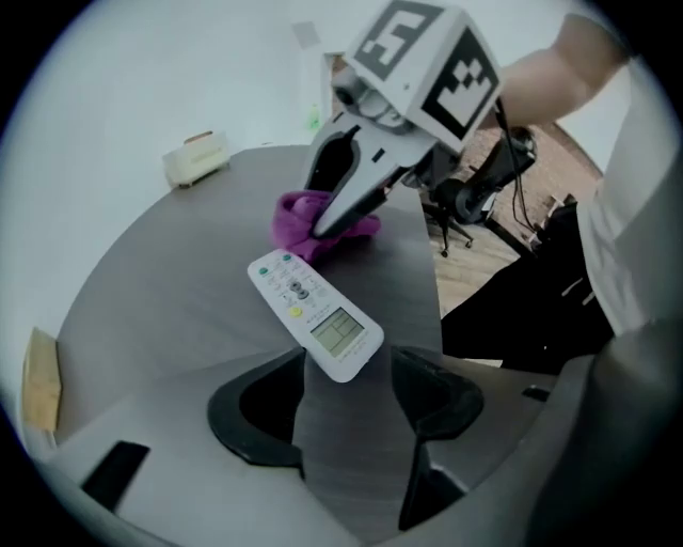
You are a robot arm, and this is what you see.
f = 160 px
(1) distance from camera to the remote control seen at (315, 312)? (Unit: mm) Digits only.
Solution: 115
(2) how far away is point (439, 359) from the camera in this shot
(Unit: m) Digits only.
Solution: 0.066
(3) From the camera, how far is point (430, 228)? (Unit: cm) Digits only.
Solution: 148.9
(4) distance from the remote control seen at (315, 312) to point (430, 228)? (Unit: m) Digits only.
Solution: 1.707
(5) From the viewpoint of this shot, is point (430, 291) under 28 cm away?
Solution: Yes.
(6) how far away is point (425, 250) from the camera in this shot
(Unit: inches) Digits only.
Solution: 7.5
